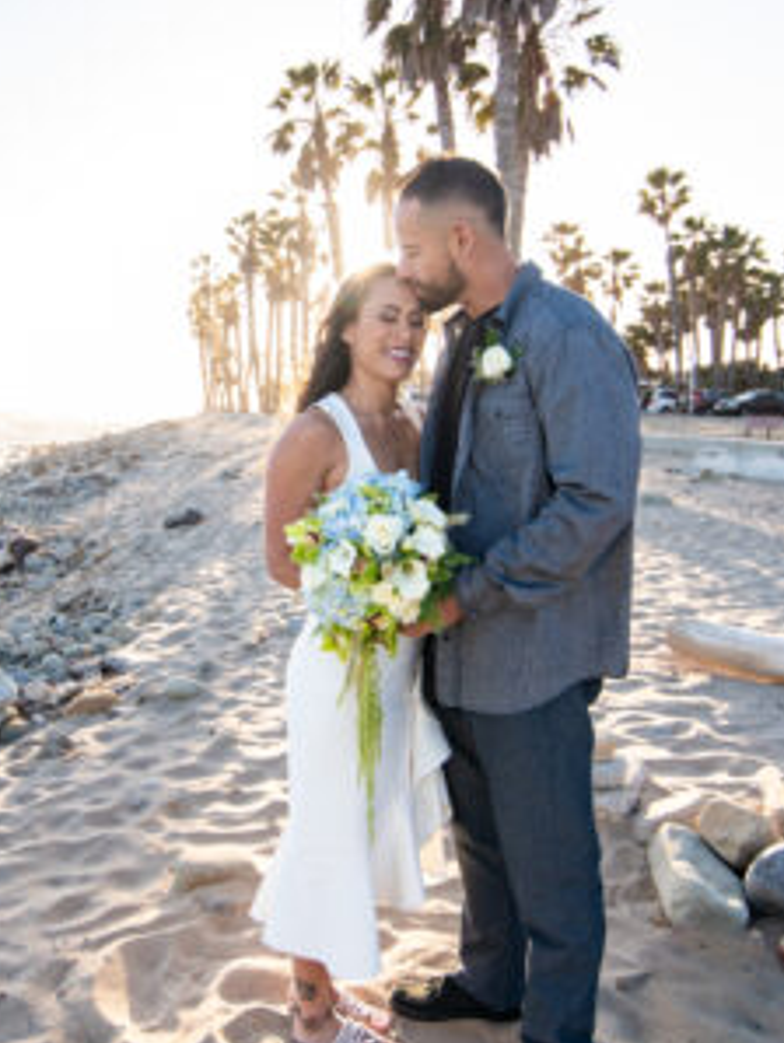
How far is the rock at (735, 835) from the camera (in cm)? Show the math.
Endpoints: (705, 801), (758, 854)
True size ≈ 30.0 cm
Size in the image = sqrt((758 - 705)^2 + (854 - 801)^2) = 75 px
Focal length ≈ 870 px
Distance = focal length * true size / size in the image = 870 * 30.0 / 75 = 348.0 cm
